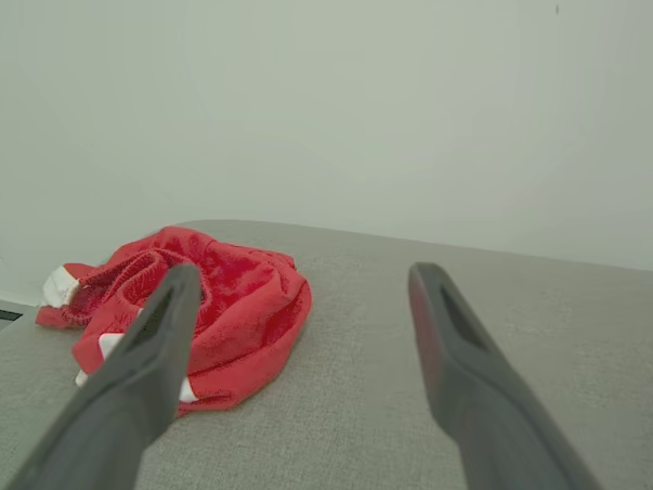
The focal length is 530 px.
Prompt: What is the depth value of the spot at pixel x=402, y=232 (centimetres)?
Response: 74.4 cm

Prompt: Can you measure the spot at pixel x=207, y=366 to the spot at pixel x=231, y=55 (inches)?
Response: 21.1 in

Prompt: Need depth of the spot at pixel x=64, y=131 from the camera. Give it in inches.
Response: 31.7 in

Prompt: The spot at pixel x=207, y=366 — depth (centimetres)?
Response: 29.6 cm

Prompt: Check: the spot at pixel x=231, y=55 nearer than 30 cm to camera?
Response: No

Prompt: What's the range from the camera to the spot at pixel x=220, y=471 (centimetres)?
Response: 27.1 cm

